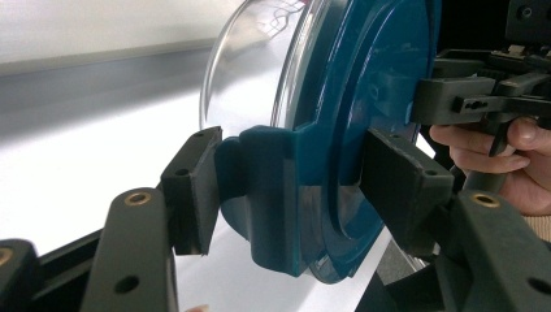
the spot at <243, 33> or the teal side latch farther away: the spot at <243, 33>
